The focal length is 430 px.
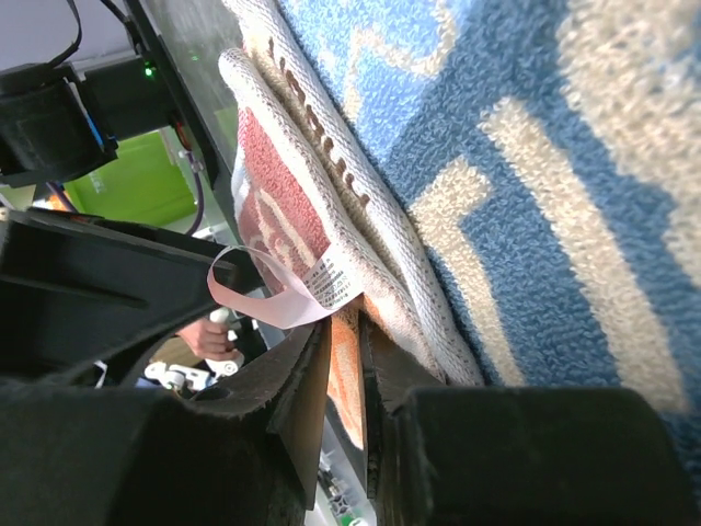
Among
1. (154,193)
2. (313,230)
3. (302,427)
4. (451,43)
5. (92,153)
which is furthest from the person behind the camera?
(154,193)

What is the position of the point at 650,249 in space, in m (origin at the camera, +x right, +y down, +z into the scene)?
(0.034, -0.001, 0.049)

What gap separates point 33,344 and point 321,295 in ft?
0.388

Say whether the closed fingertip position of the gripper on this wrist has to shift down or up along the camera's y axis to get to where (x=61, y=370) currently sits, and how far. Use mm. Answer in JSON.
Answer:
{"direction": "down", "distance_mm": 23}

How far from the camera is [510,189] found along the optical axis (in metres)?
0.062

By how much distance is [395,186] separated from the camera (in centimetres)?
8.8

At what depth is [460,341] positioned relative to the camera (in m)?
0.091

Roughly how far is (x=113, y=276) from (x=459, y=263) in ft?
0.451

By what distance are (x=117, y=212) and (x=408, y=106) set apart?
3.762 feet

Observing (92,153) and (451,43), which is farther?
(92,153)

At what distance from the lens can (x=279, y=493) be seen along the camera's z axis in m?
0.069

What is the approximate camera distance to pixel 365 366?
0.091 metres

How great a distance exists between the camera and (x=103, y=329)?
162 mm

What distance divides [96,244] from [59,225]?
14mm

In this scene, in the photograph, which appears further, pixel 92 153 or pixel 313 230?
pixel 92 153

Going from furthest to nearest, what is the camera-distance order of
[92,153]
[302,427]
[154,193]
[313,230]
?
[154,193], [92,153], [313,230], [302,427]

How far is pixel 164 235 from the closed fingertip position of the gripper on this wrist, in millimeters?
136

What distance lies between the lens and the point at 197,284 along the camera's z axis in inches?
6.35

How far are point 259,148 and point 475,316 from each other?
0.283 ft

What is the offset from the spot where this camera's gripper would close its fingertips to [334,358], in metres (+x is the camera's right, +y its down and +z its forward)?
(-0.004, 0.018, 0.011)

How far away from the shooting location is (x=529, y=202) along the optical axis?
6.1 centimetres

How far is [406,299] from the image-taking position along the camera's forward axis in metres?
0.099

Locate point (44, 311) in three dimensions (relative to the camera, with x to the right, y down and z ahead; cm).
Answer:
(-11.9, 1.9, 16.2)

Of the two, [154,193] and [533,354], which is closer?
[533,354]

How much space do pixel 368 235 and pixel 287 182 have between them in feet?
0.121

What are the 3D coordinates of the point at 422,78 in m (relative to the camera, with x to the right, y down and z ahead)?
(0.010, -0.029, 0.068)

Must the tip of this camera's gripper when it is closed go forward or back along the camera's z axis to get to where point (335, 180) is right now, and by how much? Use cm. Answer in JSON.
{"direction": "back", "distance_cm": 4.3}
